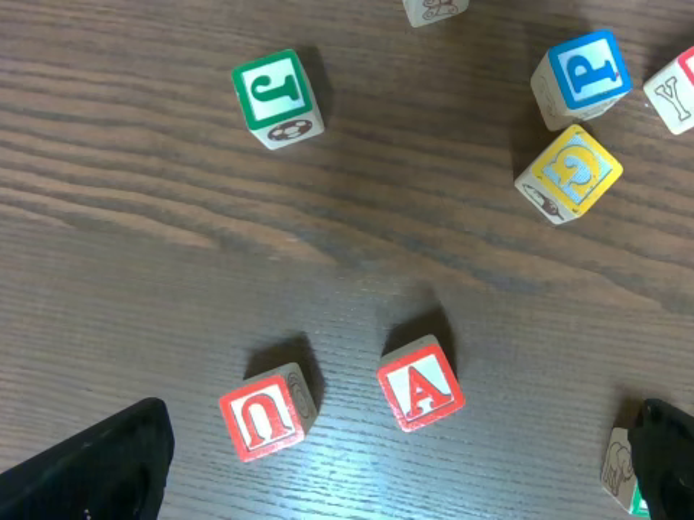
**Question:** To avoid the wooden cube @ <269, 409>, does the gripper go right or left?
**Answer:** right

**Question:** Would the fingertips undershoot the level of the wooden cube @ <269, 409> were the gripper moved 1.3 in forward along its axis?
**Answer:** yep

